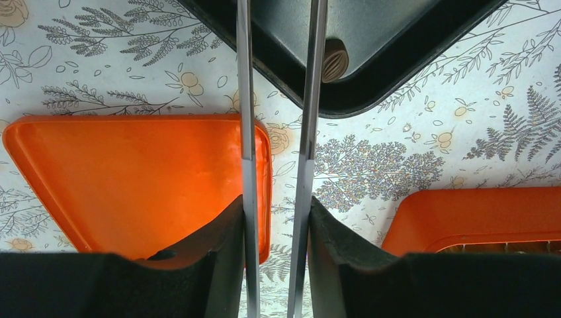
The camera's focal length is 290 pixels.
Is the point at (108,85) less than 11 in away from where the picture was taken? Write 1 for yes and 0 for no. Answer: 1
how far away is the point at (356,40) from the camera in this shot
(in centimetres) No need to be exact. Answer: 18 cm.
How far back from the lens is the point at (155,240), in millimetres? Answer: 286 mm.
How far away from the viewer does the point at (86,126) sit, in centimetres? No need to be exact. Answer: 20 cm.
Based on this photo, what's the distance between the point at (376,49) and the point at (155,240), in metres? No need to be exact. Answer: 0.26 m.
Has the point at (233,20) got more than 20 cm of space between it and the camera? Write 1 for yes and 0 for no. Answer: 0
